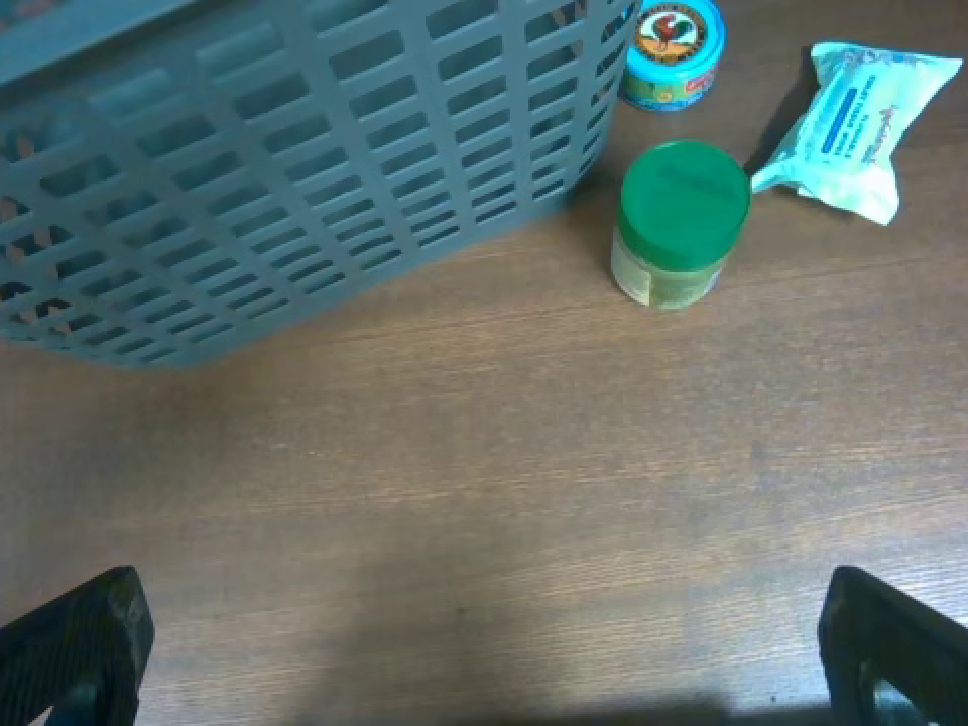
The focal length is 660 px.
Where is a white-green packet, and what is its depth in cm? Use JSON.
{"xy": [882, 83], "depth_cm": 40.0}
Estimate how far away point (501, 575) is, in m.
0.375
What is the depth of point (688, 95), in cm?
43.9
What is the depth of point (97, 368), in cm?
44.2
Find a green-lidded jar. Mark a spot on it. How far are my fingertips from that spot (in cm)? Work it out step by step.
Where the fingertips would meet: pixel (486, 601), depth ≈ 9.5 cm
Green-lidded jar: pixel (684, 194), depth ≈ 33.8 cm
Ahead = object depth - fingertip depth = 33.8 - 9.5 = 24.3 cm
Right of the fingertips ≈ 10.2 cm
Down from the fingertips ≈ -12.1 cm
Distance = √(ahead² + right² + down²) = √(24.3² + 10.2² + (-12.1)²) = 29.0 cm
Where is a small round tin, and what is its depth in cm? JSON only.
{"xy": [680, 41], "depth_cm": 42.6}
